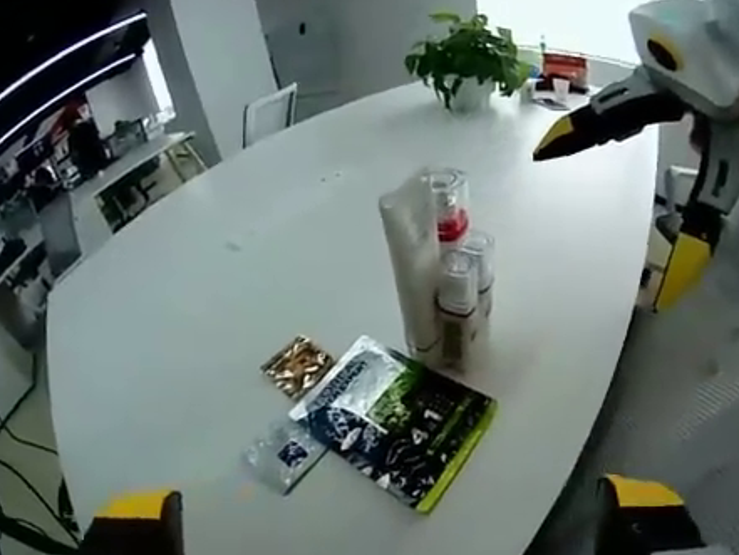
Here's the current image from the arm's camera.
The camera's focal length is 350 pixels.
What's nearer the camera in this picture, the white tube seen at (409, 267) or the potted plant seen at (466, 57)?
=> The closer one is the white tube.
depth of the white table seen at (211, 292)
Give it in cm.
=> Its depth is about 48.5cm.
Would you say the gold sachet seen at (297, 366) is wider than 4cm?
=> yes
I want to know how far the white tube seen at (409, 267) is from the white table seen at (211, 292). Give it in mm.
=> About 368mm.
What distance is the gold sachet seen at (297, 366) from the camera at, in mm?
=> Somewhere near 366mm.
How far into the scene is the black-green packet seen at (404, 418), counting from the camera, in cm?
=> Looks like 30.4cm.
